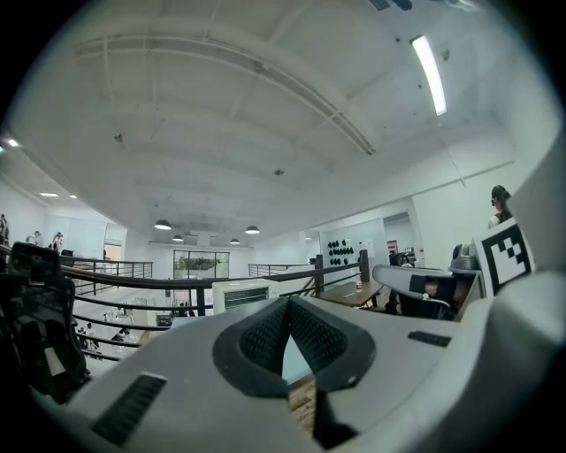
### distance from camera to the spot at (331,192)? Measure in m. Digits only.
3.46

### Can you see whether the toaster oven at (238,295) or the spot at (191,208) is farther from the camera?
spot at (191,208)

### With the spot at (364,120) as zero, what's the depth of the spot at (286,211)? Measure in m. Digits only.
3.03

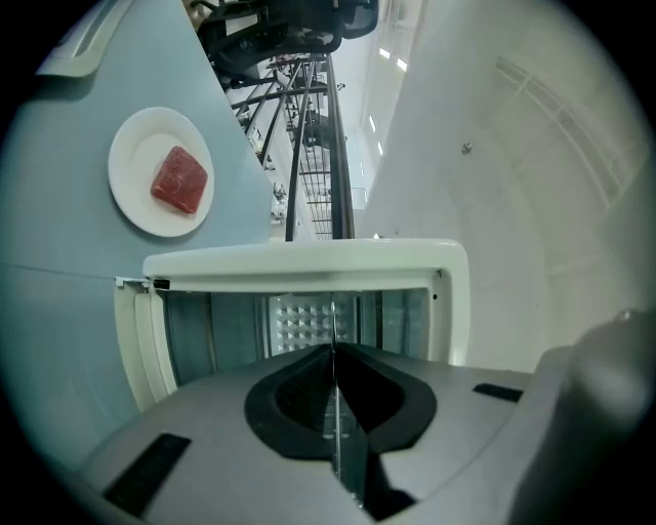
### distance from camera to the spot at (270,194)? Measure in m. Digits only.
0.43

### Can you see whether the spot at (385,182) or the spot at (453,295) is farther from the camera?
spot at (385,182)

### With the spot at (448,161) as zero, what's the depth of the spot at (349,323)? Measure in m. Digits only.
-1.87

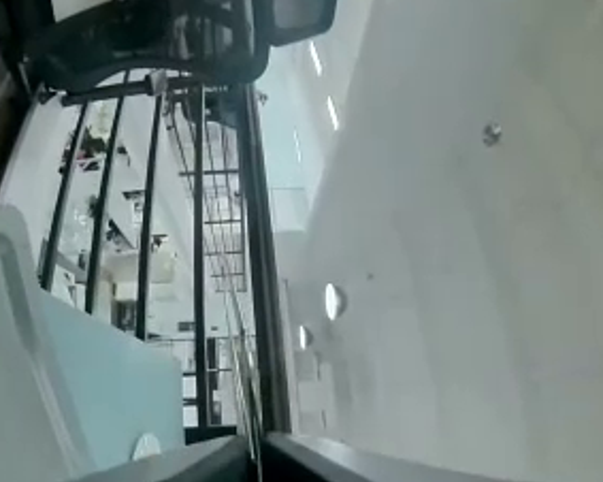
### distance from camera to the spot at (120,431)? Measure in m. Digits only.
0.29

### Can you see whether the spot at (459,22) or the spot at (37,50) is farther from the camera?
spot at (459,22)

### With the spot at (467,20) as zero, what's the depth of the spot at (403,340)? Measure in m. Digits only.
1.90

